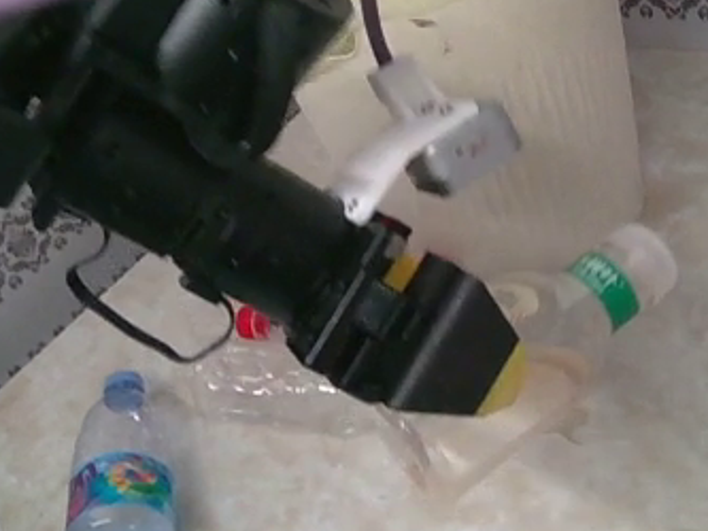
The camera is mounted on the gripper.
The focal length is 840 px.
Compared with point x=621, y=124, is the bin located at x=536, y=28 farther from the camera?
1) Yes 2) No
2

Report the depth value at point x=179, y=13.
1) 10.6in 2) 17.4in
1

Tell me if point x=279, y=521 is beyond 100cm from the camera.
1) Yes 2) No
2

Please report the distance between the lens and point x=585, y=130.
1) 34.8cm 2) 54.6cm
2

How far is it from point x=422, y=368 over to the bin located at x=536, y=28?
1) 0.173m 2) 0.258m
2

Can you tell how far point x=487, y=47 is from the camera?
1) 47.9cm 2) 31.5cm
1

